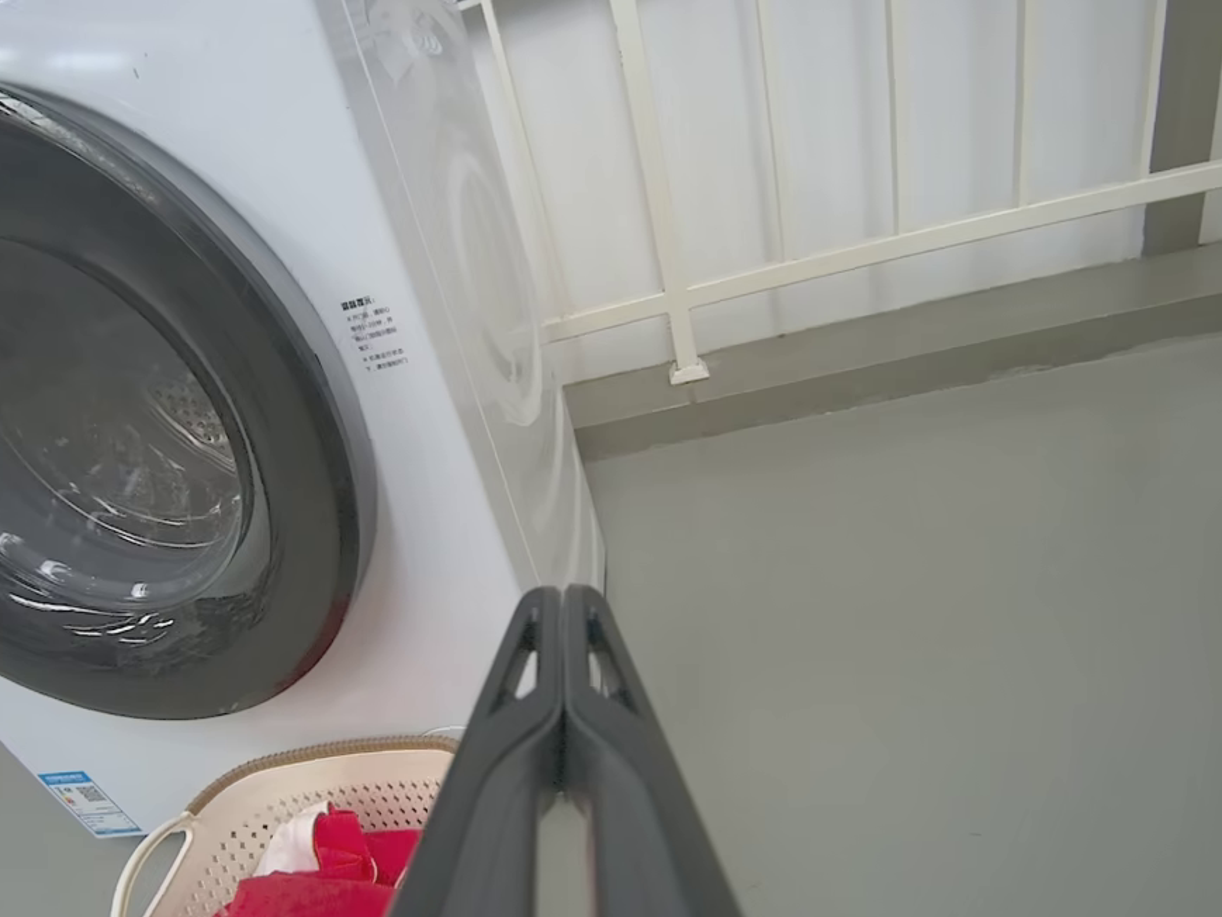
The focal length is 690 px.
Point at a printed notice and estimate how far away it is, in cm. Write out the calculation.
Pixel: (374, 331)
Endpoints: (362, 295), (387, 370)
Size in pixels = √((387 − 362)² + (370 − 295)²) = 79 px
Real size ≈ 4.8 cm
Depth = focal length × real size / size in pixels = 690 × 4.8 / 79 = 41.9 cm
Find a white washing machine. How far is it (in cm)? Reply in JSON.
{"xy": [142, 169], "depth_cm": 36.4}
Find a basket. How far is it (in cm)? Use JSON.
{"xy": [374, 774], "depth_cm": 61.0}
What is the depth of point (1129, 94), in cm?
106.4
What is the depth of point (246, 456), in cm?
45.8
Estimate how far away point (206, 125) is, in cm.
38.5
